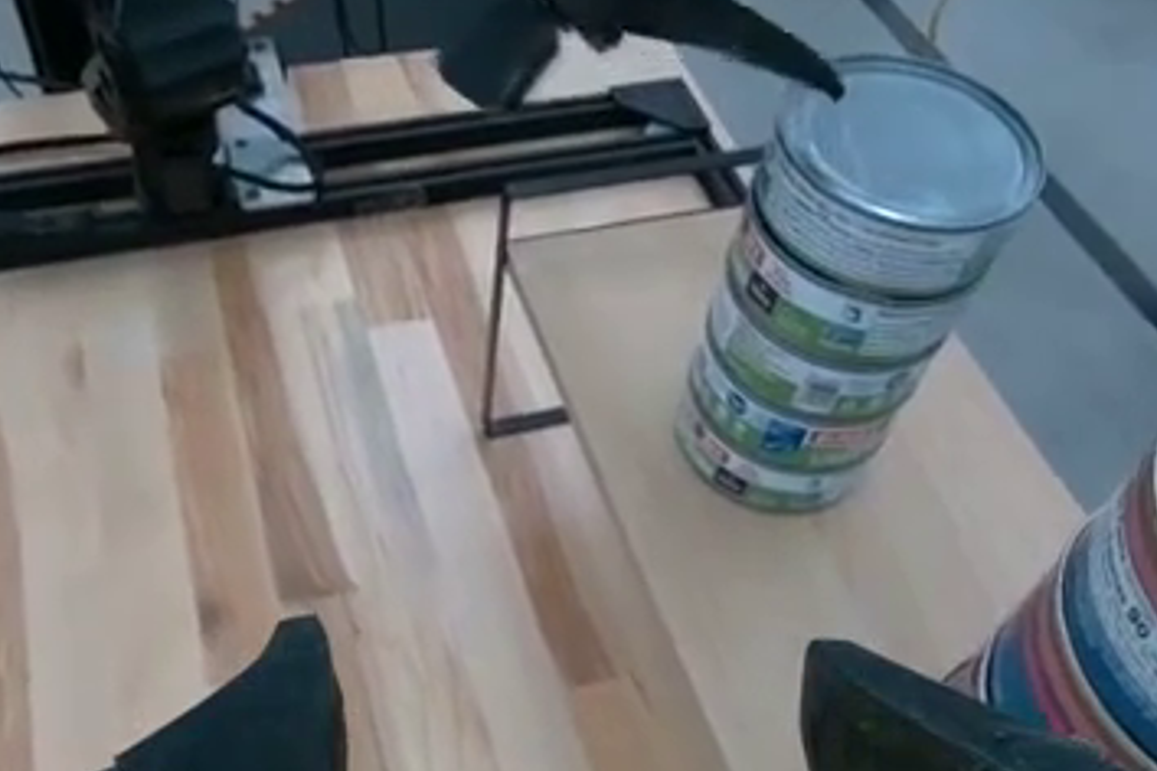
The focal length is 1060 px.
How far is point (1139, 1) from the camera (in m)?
2.686
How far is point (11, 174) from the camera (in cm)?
72.8
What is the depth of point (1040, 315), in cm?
200.5
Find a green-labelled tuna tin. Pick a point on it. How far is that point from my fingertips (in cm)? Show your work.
Where the fingertips would meet: at (591, 680), depth ≈ 10.9 cm
Green-labelled tuna tin: at (844, 393), depth ≈ 37.7 cm
Forward = object depth - fingertip depth = 37.7 - 10.9 = 26.8 cm
Right of the fingertips ≈ 11.7 cm
Down from the fingertips ≈ -5.7 cm
Straight-line distance = √(forward² + right² + down²) = √(26.8² + 11.7² + (-5.7)²) = 29.8 cm
